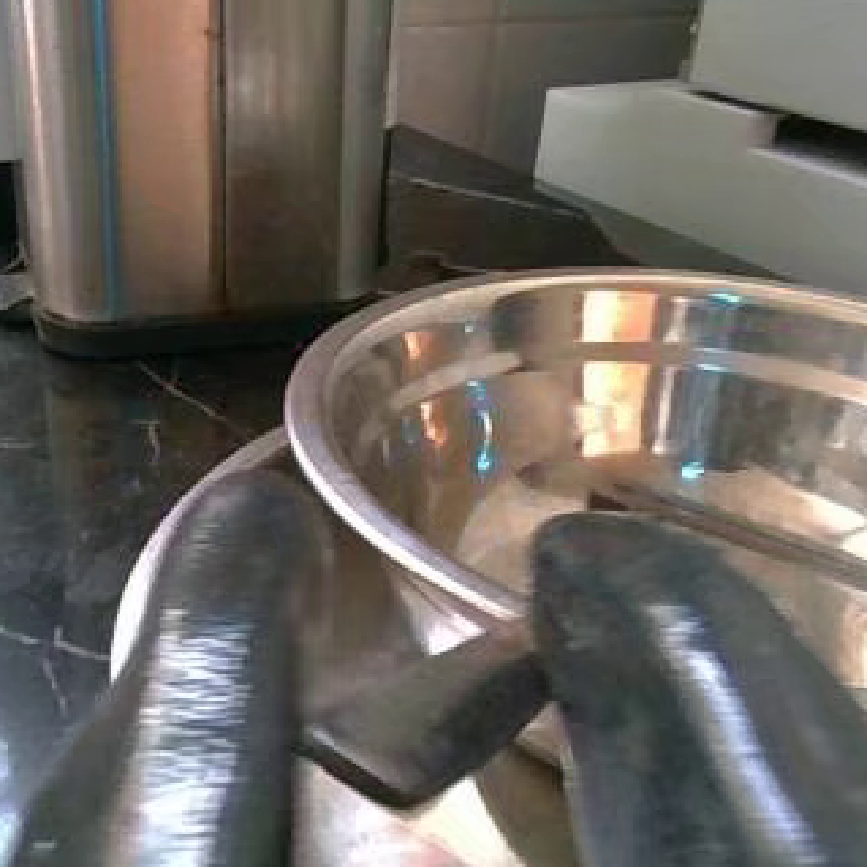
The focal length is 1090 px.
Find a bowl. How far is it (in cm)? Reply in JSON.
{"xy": [705, 438], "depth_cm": 22.1}
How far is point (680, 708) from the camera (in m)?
0.069
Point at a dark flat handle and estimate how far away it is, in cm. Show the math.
Position in the image: (419, 713)
Opposite edges: (402, 669), (458, 781)
Apparent size = √((458 − 402)² + (781 − 669)²) = 125 px
Real size ≈ 1.1 cm
Distance = focal length × real size / apparent size = 1090 × 1.1 / 125 = 9.6 cm
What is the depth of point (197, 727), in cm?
6.3
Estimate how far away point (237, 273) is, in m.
0.327
